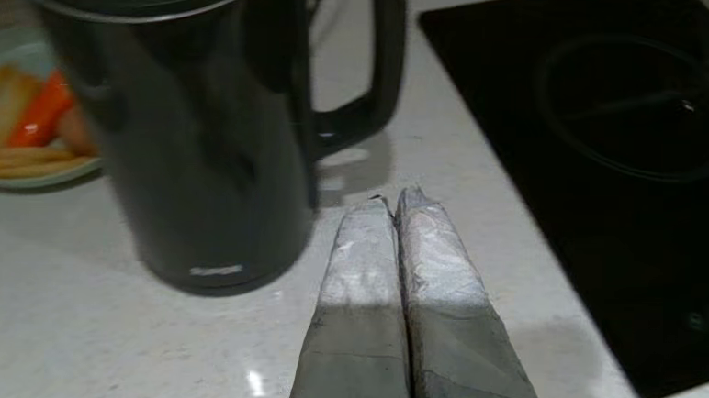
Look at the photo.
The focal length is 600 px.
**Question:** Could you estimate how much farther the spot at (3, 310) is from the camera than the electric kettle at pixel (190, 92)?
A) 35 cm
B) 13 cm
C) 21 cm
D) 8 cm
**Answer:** B)

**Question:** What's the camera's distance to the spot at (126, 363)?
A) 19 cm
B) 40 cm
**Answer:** B)

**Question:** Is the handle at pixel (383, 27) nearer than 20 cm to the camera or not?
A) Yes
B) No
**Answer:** B)

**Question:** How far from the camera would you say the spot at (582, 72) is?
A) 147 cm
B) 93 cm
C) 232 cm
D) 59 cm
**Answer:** D)

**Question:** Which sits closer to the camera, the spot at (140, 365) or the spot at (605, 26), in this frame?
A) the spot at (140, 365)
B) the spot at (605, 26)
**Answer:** A)

